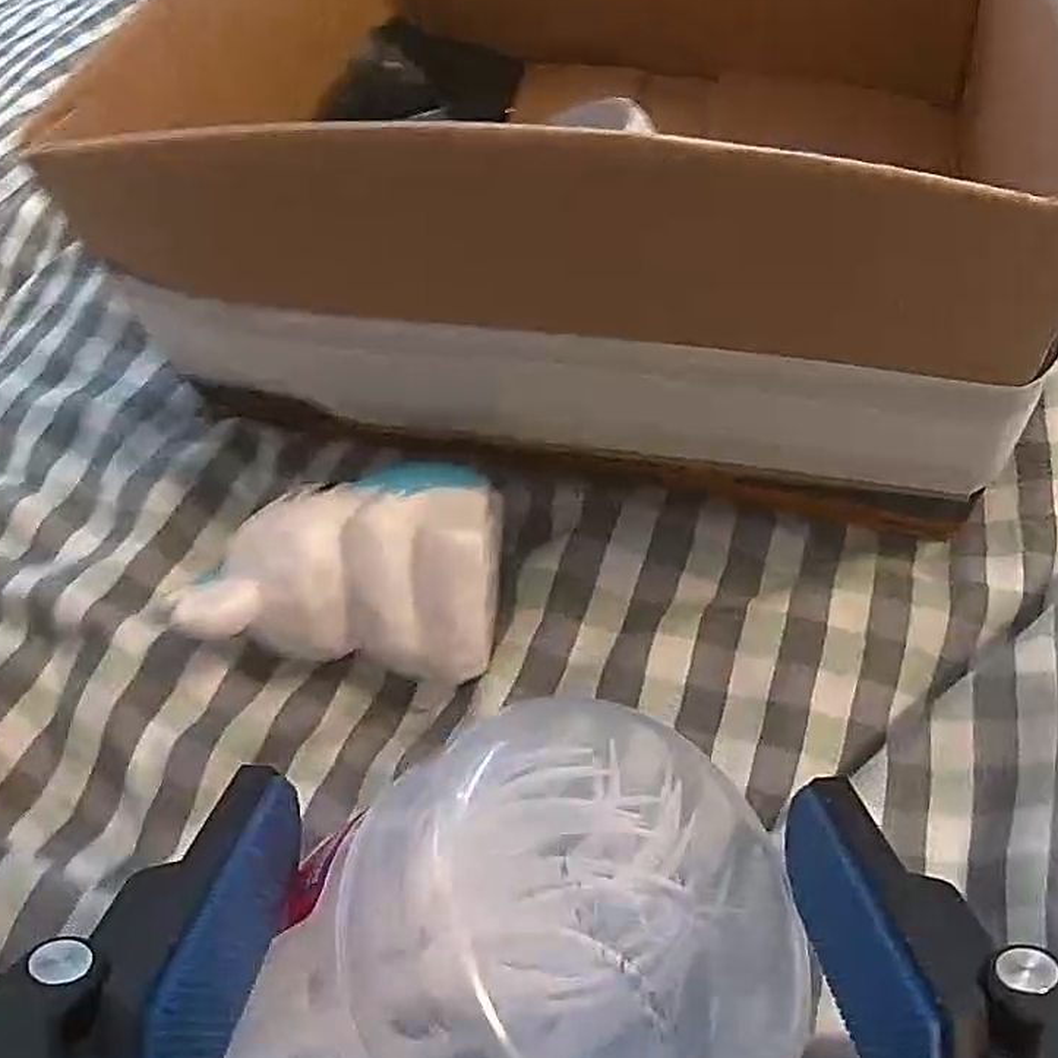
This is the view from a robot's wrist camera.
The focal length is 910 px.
The white toy @ (387, 568) — how wide is it in reality? In millimetres, please. 40 mm
Which one is less deep in the scene, the white toy @ (387, 568) or the cardboard box? the cardboard box
